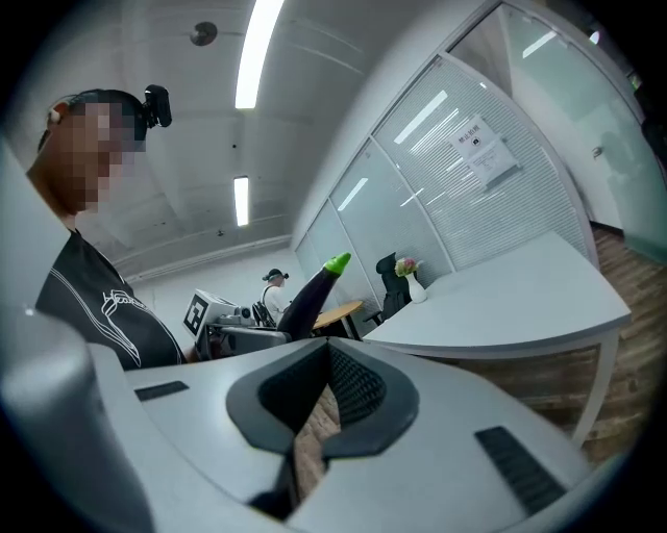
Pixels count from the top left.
In the depth comparison of pixel <356, 232> and pixel <207, 299>, the closer one is pixel <207, 299>.
In the depth comparison of pixel <399, 271> and pixel <192, 229>, the closer one is pixel <399, 271>.
In the depth comparison of pixel <392, 302> and pixel <250, 219>, the closer one is pixel <392, 302>.
